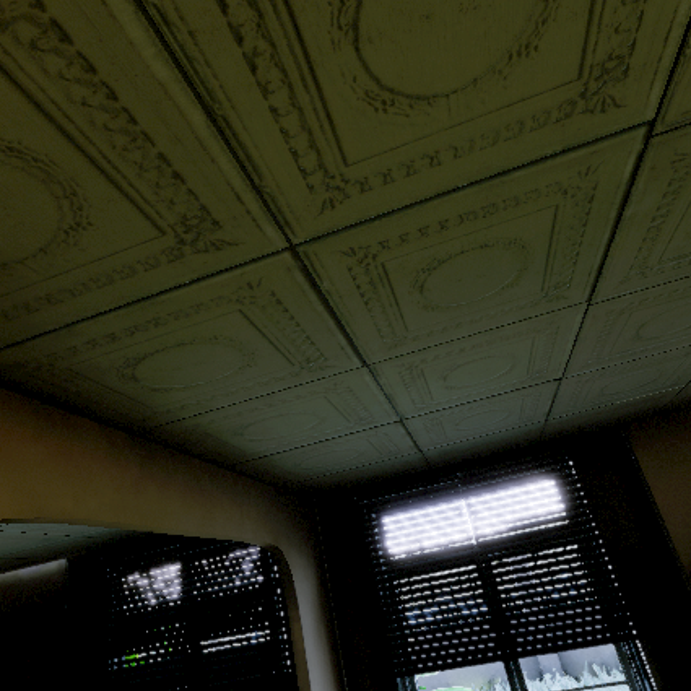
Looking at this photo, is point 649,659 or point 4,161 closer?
point 4,161

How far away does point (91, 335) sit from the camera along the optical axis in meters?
1.75

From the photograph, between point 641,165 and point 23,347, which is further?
point 23,347

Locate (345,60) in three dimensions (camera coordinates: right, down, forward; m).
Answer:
(0.00, -0.56, 1.07)

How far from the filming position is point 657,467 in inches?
177

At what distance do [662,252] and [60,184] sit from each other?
2040mm

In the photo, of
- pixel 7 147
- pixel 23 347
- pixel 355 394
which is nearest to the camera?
pixel 7 147

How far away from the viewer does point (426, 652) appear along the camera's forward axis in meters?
4.40

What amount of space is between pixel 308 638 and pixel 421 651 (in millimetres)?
1065

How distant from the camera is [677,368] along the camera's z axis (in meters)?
3.50

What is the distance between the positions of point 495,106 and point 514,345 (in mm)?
1523

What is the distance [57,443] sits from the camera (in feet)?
6.95

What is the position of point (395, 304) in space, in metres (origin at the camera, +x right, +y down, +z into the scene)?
(0.19, -0.15, 1.99)

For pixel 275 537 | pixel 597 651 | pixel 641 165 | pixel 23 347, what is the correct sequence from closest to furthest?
pixel 641 165, pixel 23 347, pixel 275 537, pixel 597 651

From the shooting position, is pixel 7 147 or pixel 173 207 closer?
pixel 7 147

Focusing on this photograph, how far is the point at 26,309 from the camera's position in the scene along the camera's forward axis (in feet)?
5.09

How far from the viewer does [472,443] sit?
4.32 metres

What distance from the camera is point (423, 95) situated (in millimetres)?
1181

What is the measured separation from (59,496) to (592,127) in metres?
2.23

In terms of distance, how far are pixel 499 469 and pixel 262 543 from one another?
2.30m

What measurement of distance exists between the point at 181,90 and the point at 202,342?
1047 millimetres

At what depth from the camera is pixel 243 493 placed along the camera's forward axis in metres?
3.73

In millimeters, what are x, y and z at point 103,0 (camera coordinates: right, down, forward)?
(-404, -568, 878)
